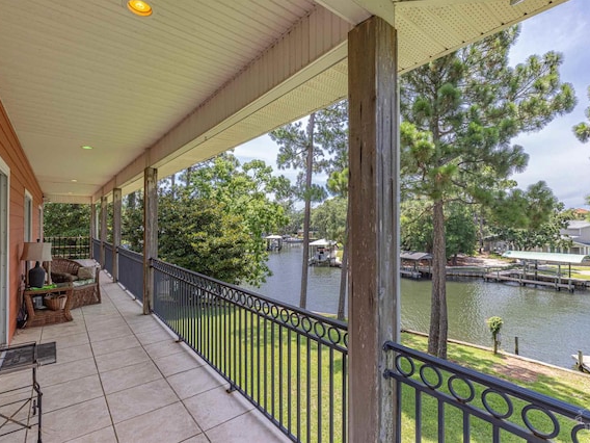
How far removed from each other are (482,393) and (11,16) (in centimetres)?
298

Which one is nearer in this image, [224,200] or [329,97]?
[329,97]

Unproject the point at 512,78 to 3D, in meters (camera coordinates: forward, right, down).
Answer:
(7.04, 5.18, -3.39)

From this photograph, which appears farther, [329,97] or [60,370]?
[60,370]

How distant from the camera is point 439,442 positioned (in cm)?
115

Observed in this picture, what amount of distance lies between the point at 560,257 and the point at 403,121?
1573 centimetres

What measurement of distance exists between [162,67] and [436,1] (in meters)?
1.99

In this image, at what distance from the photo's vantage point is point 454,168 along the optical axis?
608 centimetres

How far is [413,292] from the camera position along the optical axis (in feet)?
54.2

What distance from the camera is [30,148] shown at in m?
4.81

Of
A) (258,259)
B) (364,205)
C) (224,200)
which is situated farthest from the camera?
(224,200)

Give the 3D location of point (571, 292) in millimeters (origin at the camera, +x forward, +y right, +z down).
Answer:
(16021, 15046, 3863)

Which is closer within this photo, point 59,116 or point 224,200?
point 59,116

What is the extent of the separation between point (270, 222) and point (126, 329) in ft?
22.5

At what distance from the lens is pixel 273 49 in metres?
2.10

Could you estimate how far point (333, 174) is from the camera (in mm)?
8101

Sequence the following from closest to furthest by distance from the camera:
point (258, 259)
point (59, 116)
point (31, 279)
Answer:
point (59, 116)
point (31, 279)
point (258, 259)

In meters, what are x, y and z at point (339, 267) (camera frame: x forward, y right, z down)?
(23.98, 3.56, 3.69)

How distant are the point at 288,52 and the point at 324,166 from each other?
943 centimetres

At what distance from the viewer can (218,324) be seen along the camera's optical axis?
2.80m

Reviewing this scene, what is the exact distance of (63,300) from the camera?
447 centimetres

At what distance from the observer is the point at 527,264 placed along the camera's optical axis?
19699 mm

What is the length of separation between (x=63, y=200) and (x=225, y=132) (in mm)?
12299
